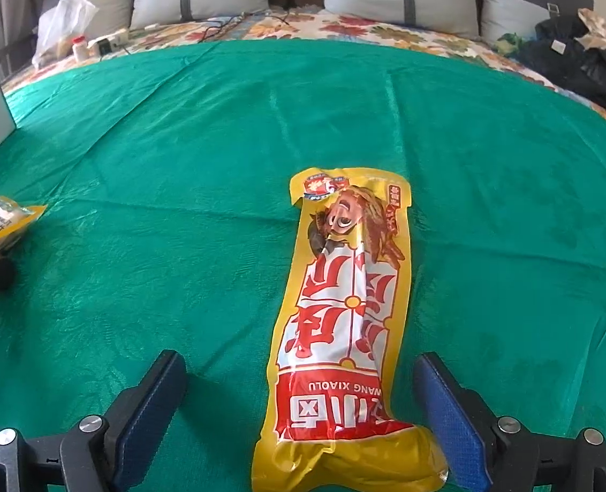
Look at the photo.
The camera is separated from the spot at 309,237 by 13.9 cm.
From where the picture was taken, the spot at 473,160 is about 20.8 cm away.
In the comparison between the spot at 88,89 and the spot at 414,341, the closer to the camera is the spot at 414,341.
The spot at 125,110 appears at a camera distance of 26.8 cm.
The camera's distance to the spot at 266,456 comes out to 8.6 cm.
In the real scene, the spot at 88,89 and the spot at 309,237 are separated by 40.6 cm, point to point.
